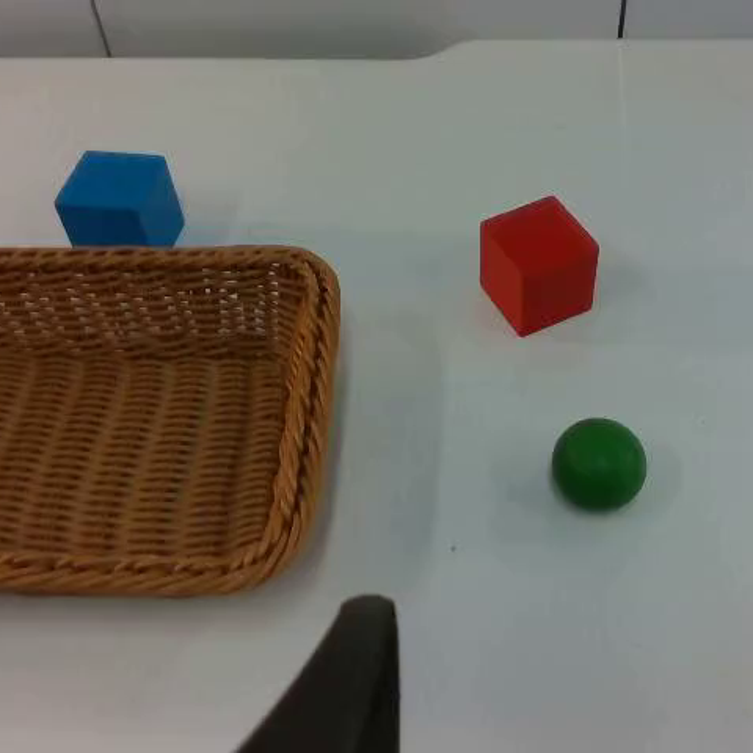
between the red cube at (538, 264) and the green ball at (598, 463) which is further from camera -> the red cube
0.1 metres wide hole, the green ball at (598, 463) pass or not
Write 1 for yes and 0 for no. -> 1
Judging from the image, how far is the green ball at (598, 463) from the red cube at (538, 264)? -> 0.124 metres
